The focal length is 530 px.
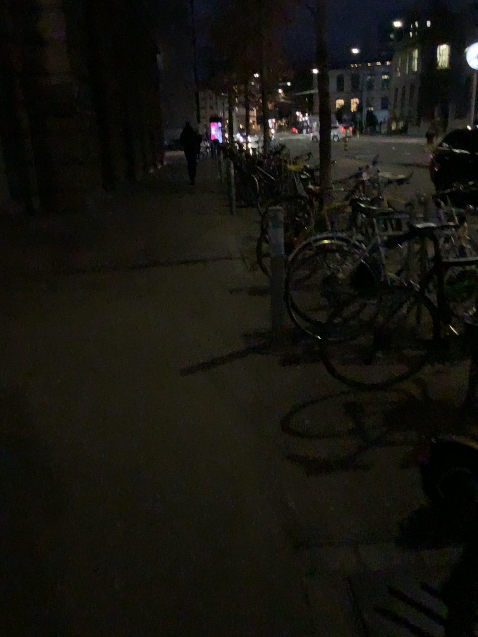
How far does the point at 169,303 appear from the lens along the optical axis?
15.0ft

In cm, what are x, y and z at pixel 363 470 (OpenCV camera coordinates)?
(55, 69, 231)

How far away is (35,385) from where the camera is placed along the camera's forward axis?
314 cm

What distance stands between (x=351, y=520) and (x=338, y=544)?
142mm

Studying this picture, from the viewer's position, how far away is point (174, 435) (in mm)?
2602

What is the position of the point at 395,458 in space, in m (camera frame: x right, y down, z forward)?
(0.71, 0.66, 2.38)

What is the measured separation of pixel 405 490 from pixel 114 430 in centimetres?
140

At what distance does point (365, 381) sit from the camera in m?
3.10

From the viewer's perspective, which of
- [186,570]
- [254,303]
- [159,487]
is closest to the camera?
[186,570]

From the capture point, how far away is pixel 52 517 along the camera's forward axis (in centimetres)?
205

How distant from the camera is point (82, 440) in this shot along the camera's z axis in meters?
2.57

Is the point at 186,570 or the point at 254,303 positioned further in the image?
the point at 254,303

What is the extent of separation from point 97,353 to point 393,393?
6.34ft

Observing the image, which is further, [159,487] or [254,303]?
[254,303]

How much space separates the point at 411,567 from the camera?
70.8 inches

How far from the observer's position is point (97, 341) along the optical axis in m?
3.77

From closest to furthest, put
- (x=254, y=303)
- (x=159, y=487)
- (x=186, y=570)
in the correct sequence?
(x=186, y=570) < (x=159, y=487) < (x=254, y=303)

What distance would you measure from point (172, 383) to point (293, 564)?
4.99 ft

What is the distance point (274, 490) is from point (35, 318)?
110 inches

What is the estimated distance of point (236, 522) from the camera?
79.4 inches

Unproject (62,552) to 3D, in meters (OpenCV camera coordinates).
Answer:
(-0.63, 0.86, 1.88)

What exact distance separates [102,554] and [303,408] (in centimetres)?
133
